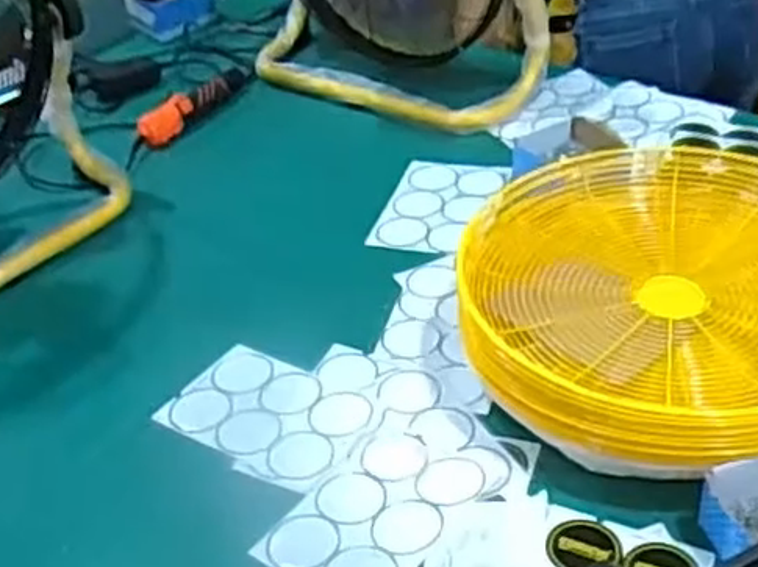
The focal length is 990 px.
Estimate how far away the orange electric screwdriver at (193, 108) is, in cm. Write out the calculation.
Opposite edges: (137, 143), (245, 70)
Physical span across the view: about 20.3 cm
Span in pixels = sqrt((245 - 137)^2 + (143 - 70)^2) = 130 px
Distance from the camera = focal length * physical span / span in pixels = 990 * 20.3 / 130 = 154.6 cm
